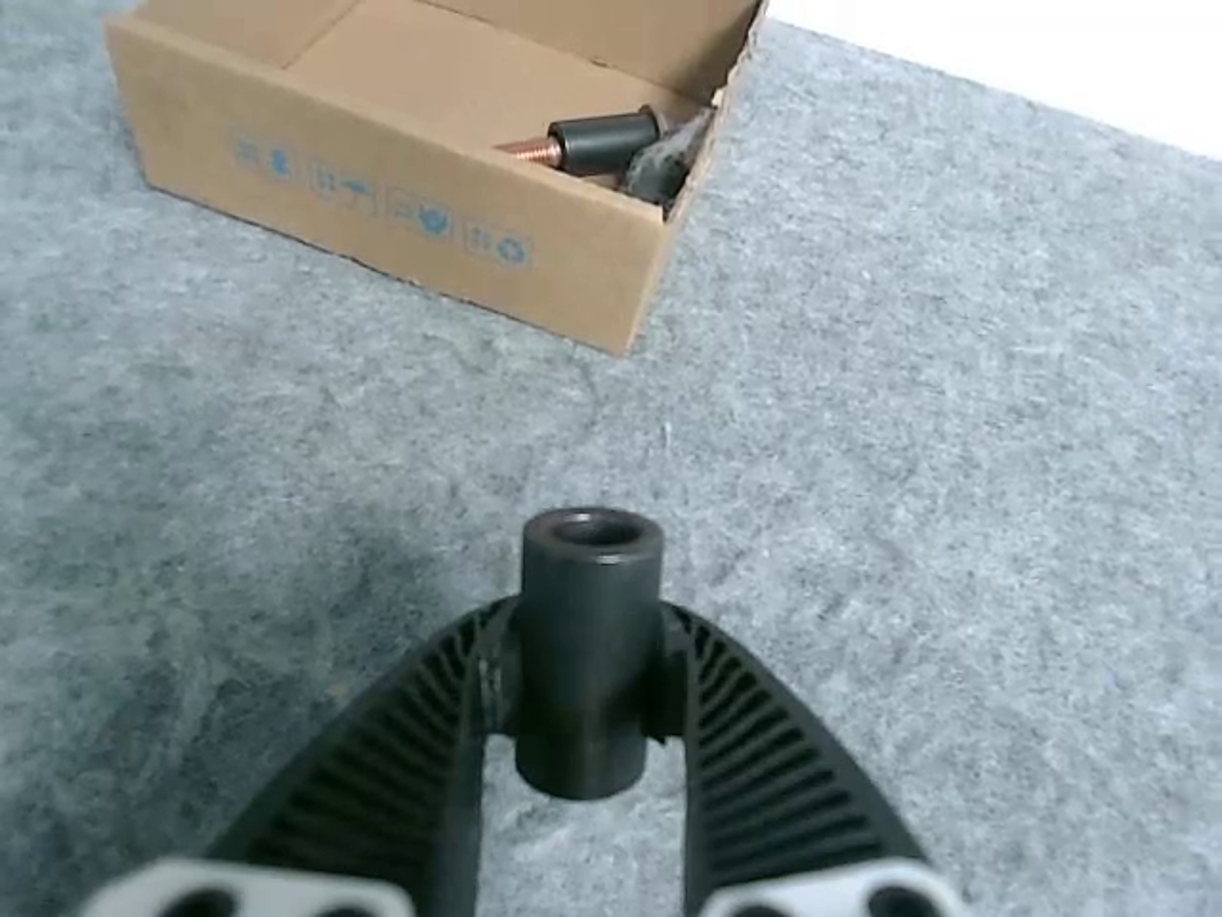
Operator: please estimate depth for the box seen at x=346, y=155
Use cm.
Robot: 22 cm
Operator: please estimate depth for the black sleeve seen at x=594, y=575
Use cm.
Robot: 11 cm
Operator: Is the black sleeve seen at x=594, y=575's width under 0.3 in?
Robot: no
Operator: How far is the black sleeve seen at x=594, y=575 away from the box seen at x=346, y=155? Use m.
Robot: 0.16 m
